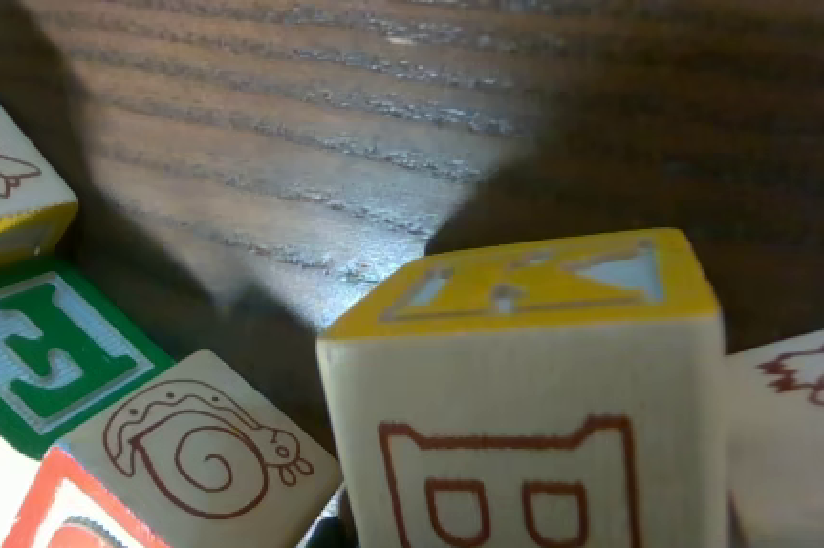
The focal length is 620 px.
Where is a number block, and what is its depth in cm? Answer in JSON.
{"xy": [522, 371], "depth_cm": 4.4}
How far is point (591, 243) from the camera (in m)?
0.063
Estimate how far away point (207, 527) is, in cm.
7.4
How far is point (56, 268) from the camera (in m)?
0.094
